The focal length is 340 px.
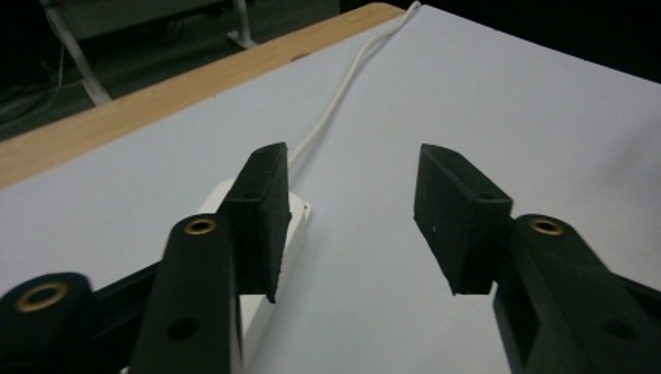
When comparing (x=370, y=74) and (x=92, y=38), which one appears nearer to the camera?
(x=370, y=74)

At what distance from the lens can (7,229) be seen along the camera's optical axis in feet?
0.840

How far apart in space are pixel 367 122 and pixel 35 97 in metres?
1.787

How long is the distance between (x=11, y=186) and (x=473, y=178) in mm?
370

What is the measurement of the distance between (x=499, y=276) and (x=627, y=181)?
0.315 metres

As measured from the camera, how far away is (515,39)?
19.22 inches

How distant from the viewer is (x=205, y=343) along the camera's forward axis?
1.95 inches

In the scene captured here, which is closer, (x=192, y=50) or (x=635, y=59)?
(x=635, y=59)

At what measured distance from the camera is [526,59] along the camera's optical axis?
0.448m

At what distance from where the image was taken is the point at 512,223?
76mm

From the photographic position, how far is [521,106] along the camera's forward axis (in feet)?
1.227

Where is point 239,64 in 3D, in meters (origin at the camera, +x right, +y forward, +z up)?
(-0.122, 0.449, 0.163)

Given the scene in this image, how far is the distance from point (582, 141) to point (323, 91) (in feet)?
0.896

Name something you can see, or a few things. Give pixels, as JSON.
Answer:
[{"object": "strip", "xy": [295, 234]}]

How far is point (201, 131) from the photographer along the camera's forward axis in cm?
33.9

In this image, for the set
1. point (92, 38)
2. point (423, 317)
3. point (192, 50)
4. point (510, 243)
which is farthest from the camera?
point (192, 50)

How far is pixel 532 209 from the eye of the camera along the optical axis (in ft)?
0.905

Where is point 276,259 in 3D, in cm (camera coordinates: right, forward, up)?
(-1.5, 9.1, -1.9)
